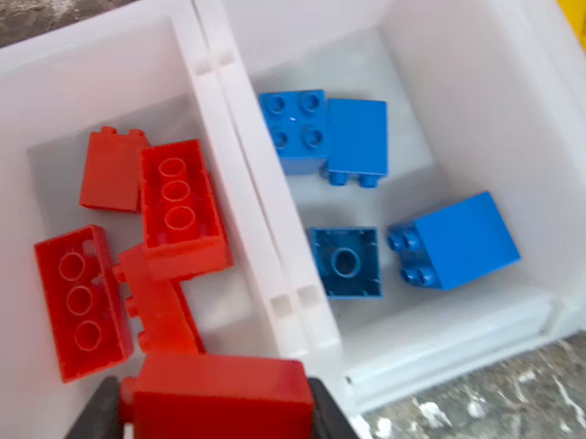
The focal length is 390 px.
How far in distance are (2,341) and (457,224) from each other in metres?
0.201

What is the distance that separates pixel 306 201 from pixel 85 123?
0.131m

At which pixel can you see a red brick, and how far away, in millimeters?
(219,438), 84 millimeters

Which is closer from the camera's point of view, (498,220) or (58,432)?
(58,432)

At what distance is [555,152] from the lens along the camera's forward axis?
0.557 ft

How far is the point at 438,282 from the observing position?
201 mm

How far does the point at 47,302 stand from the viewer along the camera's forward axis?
176mm

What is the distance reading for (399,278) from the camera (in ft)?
0.752

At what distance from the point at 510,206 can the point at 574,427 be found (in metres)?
0.115

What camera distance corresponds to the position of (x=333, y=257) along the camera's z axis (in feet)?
0.660

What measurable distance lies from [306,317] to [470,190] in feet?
0.409

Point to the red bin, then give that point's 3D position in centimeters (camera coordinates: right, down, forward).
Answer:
(57,80), at (-10.3, -5.7, 15.3)

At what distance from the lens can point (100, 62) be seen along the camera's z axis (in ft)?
0.506

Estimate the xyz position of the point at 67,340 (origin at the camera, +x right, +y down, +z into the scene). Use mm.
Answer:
(-109, 55, 179)

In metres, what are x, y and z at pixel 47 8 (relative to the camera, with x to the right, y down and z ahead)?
(-0.154, -0.125, 0.213)

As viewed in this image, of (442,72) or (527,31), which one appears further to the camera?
(442,72)

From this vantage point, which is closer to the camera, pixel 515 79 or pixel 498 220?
pixel 515 79

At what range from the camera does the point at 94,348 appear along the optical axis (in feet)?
0.589

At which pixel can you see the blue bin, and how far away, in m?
(331,6), 0.196 m

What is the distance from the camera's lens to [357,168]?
0.703 ft
